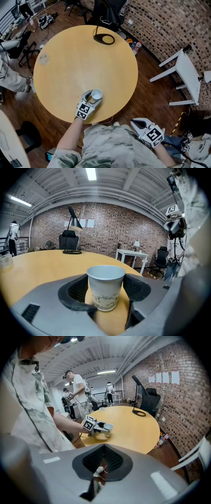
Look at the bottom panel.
<question>Based on this photo, what's the distance between the spot at pixel 121,382 and the spot at pixel 125,429? Report lengths in cm.</question>
<answer>~490.1 centimetres</answer>
<question>Based on this photo, what's the distance between the spot at pixel 142,424 and the spot at pixel 112,433? Report lengths in cm.</question>
<answer>~32.8 centimetres</answer>
<question>Based on this photo, what's the distance between the spot at pixel 126,412 and the spot at pixel 131,427? Report lengths in cm.</question>
<answer>~35.2 centimetres</answer>
<question>How much more remote from the camera is the spot at pixel 121,382 than the spot at pixel 112,433? Report lengths in cm.</question>
<answer>~334.5 centimetres</answer>
<question>The spot at pixel 125,429 is how far from the camera? Report lengths in cm.</question>
<answer>~43.2 centimetres</answer>
<question>If I'm looking through this camera, how far away is the spot at pixel 126,412? Report lengths in cm.</question>
<answer>~72.8 centimetres</answer>
<question>In this picture, how far from the camera is the spot at pixel 70,438? Report lengths in cm.</question>
<answer>~128.3 centimetres</answer>
